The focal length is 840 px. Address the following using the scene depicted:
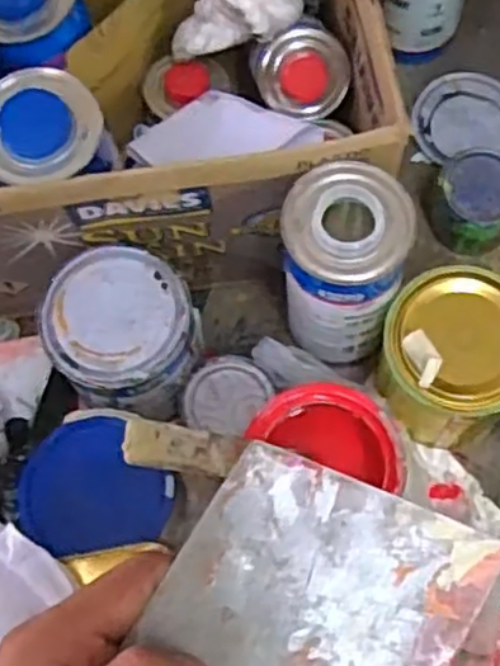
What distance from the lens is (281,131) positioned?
653 millimetres

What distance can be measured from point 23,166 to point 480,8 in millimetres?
495

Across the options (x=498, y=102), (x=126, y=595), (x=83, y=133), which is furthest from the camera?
(x=498, y=102)

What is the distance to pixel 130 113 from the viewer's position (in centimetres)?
69.7

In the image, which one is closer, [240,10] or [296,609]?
[296,609]

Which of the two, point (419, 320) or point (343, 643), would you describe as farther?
point (419, 320)

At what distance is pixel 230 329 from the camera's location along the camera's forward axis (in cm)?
72.2

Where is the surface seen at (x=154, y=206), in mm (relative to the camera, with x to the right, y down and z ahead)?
(-64, -86, 566)

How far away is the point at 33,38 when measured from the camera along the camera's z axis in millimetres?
574

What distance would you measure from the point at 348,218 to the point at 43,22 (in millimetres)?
259

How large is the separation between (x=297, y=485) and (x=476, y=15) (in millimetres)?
651

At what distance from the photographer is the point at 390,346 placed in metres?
0.570

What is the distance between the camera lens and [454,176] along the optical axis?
70.4 cm

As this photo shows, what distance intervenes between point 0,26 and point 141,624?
45.2 cm

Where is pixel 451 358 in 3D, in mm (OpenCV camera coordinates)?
(135, 17, 559)

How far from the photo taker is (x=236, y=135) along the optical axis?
0.659 metres

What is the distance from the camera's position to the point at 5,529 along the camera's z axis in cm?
40.7

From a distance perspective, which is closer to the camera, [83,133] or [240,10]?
[83,133]

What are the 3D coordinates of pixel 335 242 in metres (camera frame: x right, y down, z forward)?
(0.054, -0.057, 0.527)

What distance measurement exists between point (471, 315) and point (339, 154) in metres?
0.140

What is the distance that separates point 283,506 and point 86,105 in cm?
33.5

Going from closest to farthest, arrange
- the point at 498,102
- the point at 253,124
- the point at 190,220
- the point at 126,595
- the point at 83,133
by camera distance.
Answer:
1. the point at 126,595
2. the point at 83,133
3. the point at 190,220
4. the point at 253,124
5. the point at 498,102

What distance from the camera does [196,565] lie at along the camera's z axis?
0.949ft
